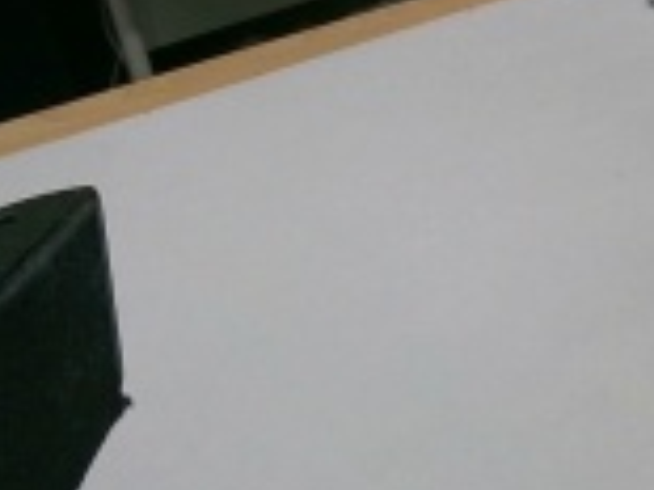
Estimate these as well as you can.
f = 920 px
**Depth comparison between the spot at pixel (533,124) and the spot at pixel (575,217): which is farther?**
spot at pixel (533,124)

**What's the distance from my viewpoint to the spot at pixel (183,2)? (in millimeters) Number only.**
1818

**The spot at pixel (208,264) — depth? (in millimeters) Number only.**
379

